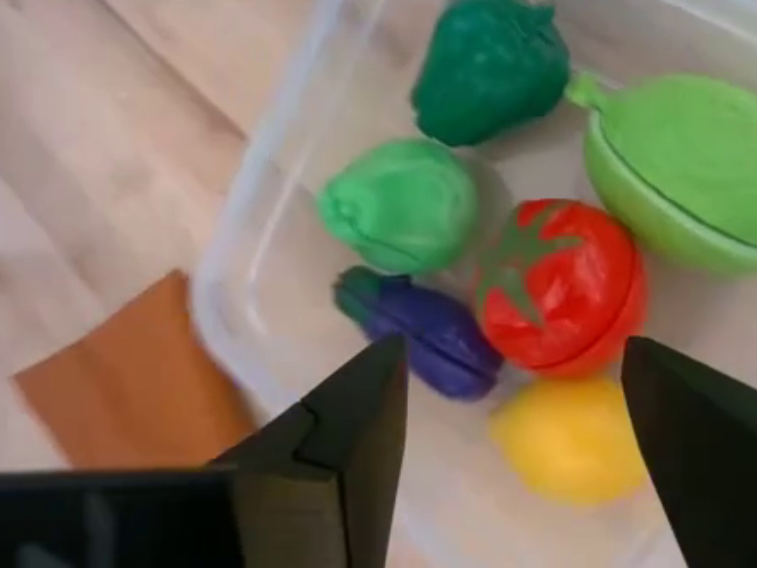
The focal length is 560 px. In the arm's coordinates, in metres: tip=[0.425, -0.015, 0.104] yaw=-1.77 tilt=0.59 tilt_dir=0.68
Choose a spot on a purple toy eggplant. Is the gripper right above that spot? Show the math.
Purple toy eggplant: pixel (391, 305)
Where the gripper would land: (576, 335)
Error right in the picture ≈ -0.072 m
Error up in the picture ≈ 0.005 m
Picture right, in the arm's axes = (cos(yaw), sin(yaw)) = (cos(-1.77), sin(-1.77)) = (-0.198, -0.980)
Picture up, in the arm's axes = (-sin(yaw), cos(yaw)) = (0.980, -0.198)
Move = error right × picture right + error up × picture up = -0.072 × (-0.198, -0.980) + 0.005 × (0.980, -0.198) = (0.019, 0.070) m
New position = tip + move = (0.425, -0.015) + (0.019, 0.070) = (0.444, 0.055) m
Length of the move = √(0.019² + 0.070²) = 0.073 m
Lined up (within 0.02 m)? 0.073 ≥ 0.02, so no
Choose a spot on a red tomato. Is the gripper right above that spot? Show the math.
Red tomato: pixel (559, 296)
Where the gripper would land: (576, 335)
Error right in the picture ≈ -0.005 m
Error up in the picture ≈ 0.010 m
Picture right, in the arm's axes = (cos(yaw), sin(yaw)) = (cos(-1.77), sin(-1.77)) = (-0.198, -0.980)
Picture up, in the arm's axes = (-sin(yaw), cos(yaw)) = (0.980, -0.198)
Move = error right × picture right + error up × picture up = -0.005 × (-0.198, -0.980) + 0.010 × (0.980, -0.198) = (0.011, 0.003) m
New position = tip + move = (0.425, -0.015) + (0.011, 0.003) = (0.436, -0.012) m
Length of the move = √(0.011² + 0.003²) = 0.011 m
Lined up (within 0.02 m)? 0.011 < 0.02, so yes
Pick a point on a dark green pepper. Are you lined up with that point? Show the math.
Dark green pepper: pixel (494, 71)
Where the gripper would land: (576, 335)
Error right in the picture ≈ -0.027 m
Error up in the picture ≈ 0.078 m
Picture right, in the arm's axes = (cos(yaw), sin(yaw)) = (cos(-1.77), sin(-1.77)) = (-0.198, -0.980)
Picture up, in the arm's axes = (-sin(yaw), cos(yaw)) = (0.980, -0.198)
Move = error right × picture right + error up × picture up = -0.027 × (-0.198, -0.980) + 0.078 × (0.980, -0.198) = (0.082, 0.011) m
New position = tip + move = (0.425, -0.015) + (0.082, 0.011) = (0.507, -0.004) m
Length of the move = √(0.082² + 0.011²) = 0.083 m
Lined up (within 0.02 m)? 0.083 ≥ 0.02, so no
